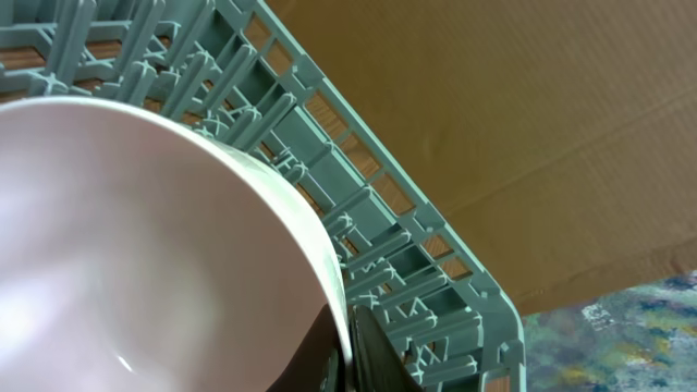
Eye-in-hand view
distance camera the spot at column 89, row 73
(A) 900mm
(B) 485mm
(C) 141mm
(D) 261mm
D

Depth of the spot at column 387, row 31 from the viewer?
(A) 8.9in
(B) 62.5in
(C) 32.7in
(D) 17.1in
D

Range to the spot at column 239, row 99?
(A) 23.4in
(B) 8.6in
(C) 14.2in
C

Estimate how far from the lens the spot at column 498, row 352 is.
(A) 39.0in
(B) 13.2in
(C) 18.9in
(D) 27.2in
B

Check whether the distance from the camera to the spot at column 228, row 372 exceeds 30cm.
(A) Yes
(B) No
B

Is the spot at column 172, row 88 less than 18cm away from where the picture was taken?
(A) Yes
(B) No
B

